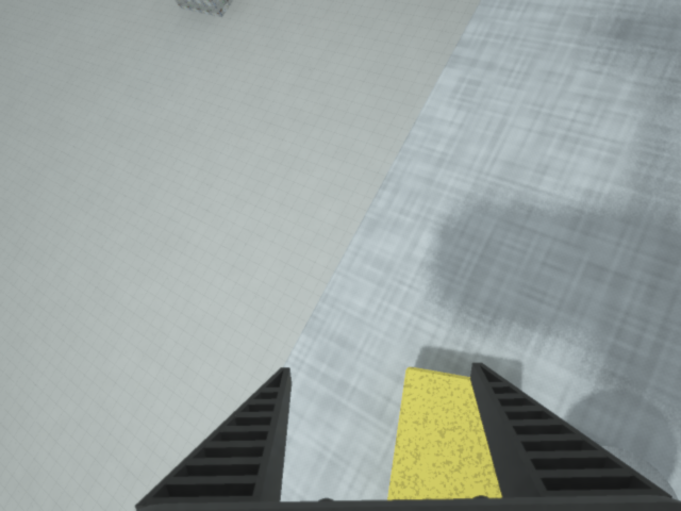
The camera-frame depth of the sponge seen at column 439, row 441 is 25.7 cm.
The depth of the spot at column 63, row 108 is 177.9 cm.
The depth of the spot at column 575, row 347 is 27.4 cm.
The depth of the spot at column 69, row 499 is 120.7 cm.
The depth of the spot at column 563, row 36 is 34.5 cm.
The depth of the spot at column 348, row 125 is 132.4 cm.
